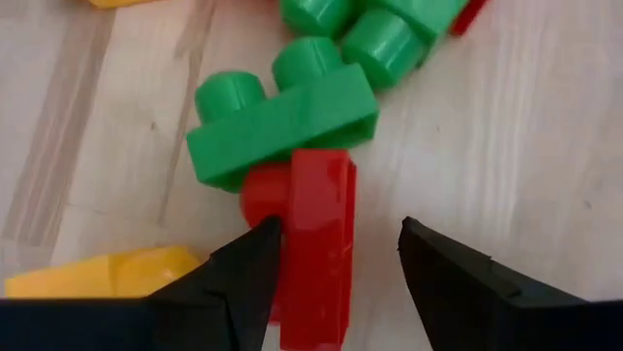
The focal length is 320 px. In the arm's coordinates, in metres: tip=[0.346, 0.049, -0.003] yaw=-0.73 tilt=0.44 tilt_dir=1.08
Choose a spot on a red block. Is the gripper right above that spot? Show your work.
Red block: at (316, 234)
Spot straight below the gripper: (343, 230)
Error right in the image ~ -0.006 m
Error up in the image ~ 0.001 m
Image right, in the arm's axes = (cos(yaw), sin(yaw)) = (cos(-0.73), sin(-0.73)) = (0.745, -0.667)
Image up, in the arm's axes = (-sin(yaw), cos(yaw)) = (0.667, 0.745)
Move = error right * image right + error up * image up = -0.006 * (0.745, -0.667) + 0.001 * (0.667, 0.745) = (-0.004, 0.005) m
Goal = tip + move = (0.346, 0.049) + (-0.004, 0.005) = (0.342, 0.054) m
Distance to move = sqrt((-0.004)**2 + 0.005**2) = 0.006 m
Lined up (within 0.02 m)? 0.006 < 0.02, so yes
